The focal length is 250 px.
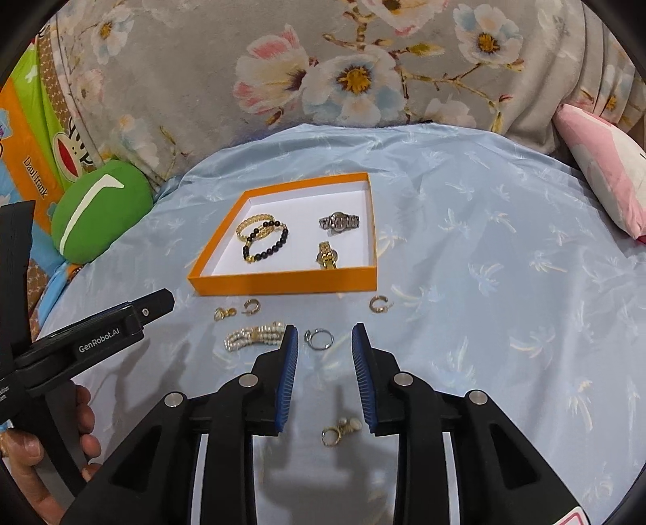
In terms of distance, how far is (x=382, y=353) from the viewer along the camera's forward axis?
0.095 m

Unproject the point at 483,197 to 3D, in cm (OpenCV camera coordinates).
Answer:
(23.8, -11.2, 31.0)

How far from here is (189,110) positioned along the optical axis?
1.428 ft

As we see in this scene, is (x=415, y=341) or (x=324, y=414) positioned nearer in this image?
(x=324, y=414)

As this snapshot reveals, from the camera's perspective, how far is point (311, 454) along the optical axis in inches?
5.37

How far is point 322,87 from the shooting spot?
1.362 ft

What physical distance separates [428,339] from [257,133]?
55.4 cm

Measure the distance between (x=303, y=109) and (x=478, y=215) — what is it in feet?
1.365

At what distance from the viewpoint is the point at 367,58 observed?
13.81 inches

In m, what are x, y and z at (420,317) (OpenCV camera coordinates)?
(0.082, 0.039, 0.200)

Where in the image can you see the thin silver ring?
[319,338]

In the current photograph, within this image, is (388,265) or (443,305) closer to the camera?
(443,305)

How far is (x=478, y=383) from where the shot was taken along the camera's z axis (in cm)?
14.6

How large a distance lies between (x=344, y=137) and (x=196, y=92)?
359 millimetres

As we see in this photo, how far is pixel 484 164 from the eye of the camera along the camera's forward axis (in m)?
0.356

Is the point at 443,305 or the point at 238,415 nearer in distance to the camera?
the point at 238,415

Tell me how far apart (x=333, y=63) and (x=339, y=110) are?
0.114m

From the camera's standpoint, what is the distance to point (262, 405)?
6.8cm
